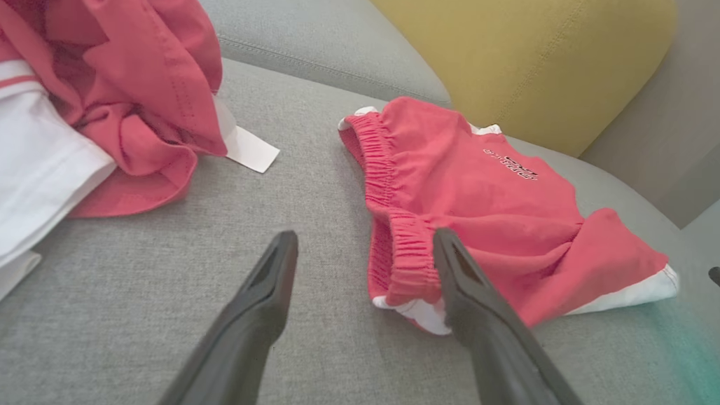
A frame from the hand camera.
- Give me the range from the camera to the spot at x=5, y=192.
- Maybe 0.13 metres.
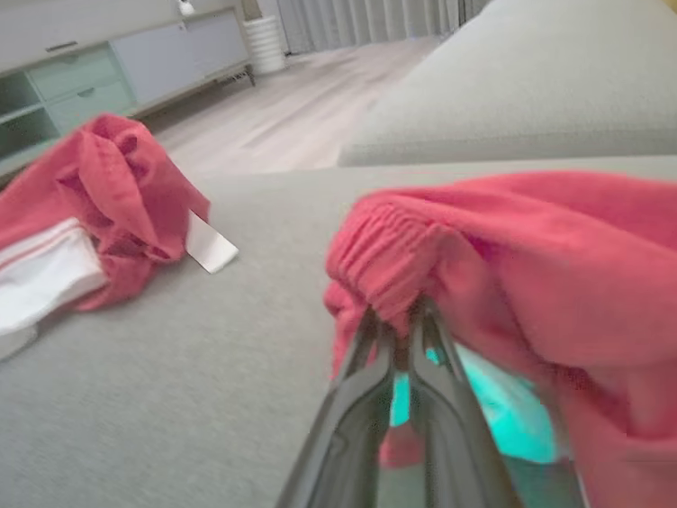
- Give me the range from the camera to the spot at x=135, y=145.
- Maybe 0.34 metres.
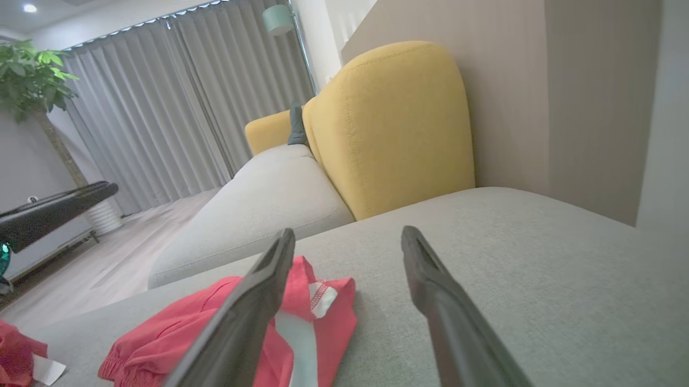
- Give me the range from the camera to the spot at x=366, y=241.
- Maybe 0.41 metres.
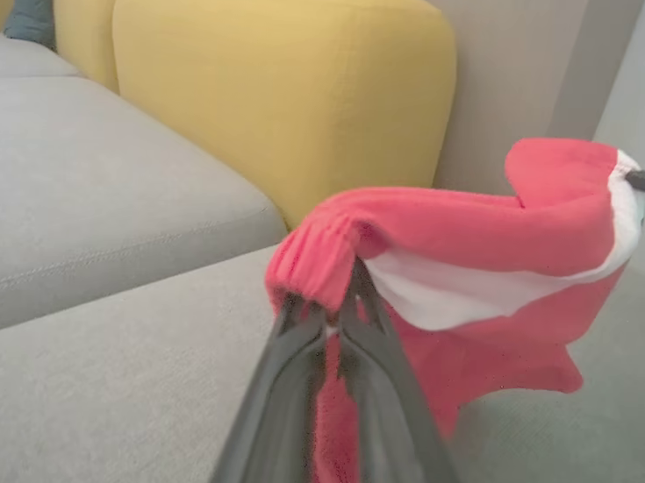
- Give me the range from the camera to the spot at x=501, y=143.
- Maybe 0.78 metres.
